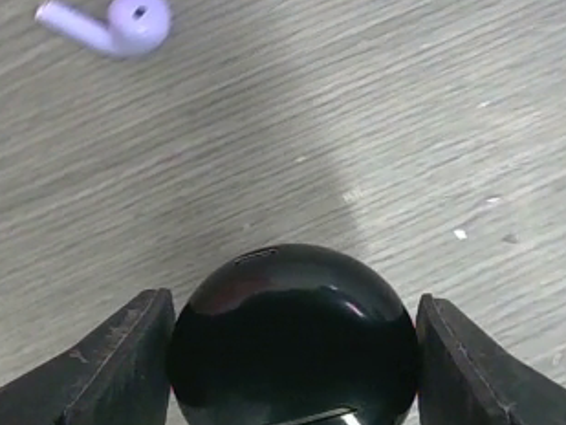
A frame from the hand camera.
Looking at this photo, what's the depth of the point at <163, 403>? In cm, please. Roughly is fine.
It's about 14 centimetres away.
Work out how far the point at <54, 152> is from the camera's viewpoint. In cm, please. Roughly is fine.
Looks like 19 centimetres.
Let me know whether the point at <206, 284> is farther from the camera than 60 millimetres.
yep
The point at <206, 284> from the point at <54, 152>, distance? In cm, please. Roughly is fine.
8 centimetres or so.
